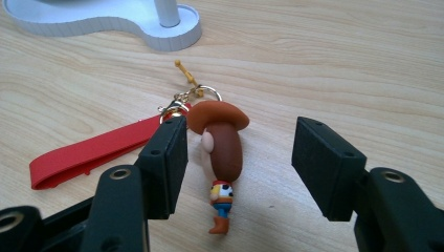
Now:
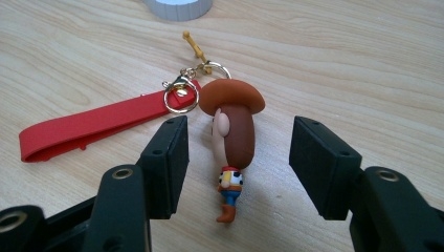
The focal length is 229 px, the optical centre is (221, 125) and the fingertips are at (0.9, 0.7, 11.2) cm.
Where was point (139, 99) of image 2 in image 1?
[137, 124]
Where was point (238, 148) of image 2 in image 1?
[225, 163]
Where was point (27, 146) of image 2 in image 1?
[37, 174]
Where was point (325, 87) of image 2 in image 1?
[310, 100]
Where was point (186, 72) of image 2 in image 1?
[180, 97]
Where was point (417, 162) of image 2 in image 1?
[403, 164]
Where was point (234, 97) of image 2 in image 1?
[217, 116]
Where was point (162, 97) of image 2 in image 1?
[158, 120]
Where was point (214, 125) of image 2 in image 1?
[202, 143]
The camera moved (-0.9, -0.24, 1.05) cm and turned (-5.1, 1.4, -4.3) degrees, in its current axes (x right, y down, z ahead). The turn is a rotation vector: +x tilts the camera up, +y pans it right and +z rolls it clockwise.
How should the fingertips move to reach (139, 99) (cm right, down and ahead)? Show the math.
Match in image 1: (137, 124)
Lens distortion: small
Without the rotation = (137, 124) rotated by (5.1, -1.4, 4.3) degrees = (131, 97)
Parallax in x = 131 − 139 = -8 px, too small to triangulate
Depth ≈ 14.6 cm
Right of the camera = (x − centre x) × depth ÷ focal length = (139 − 221) × 14.6 ÷ 229 = -5.2 cm
Down from the camera = (y − centre y) × depth ÷ focal length = (99 − 125) × 14.6 ÷ 229 = -1.7 cm
Offset = (right, down, depth) − fingertips = (-5.2, -1.7, 14.6) − (0.9, 0.7, 11.2) = (-6.1, -2.4, 3.4) cm
Between the fingers? no
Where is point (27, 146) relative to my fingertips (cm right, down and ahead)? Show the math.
Match in image 1: (37, 174)
Lens distortion: small
Without the rotation = (37, 174) rotated by (5.1, -1.4, 4.3) degrees = (28, 140)
Parallax in y = 140 − 146 = -6 px, too small to triangulate
Depth ≈ 12.1 cm
Right of the camera = (x − centre x) × depth ÷ focal length = (27 − 221) × 12.1 ÷ 229 = -10.3 cm
Down from the camera = (y − centre y) × depth ÷ focal length = (146 − 125) × 12.1 ÷ 229 = 1.1 cm
Offset = (right, down, depth) − fingertips = (-10.3, 1.1, 12.1) − (0.9, 0.7, 11.2) = (-11.2, 0.4, 0.9) cm
Between the fingers? no
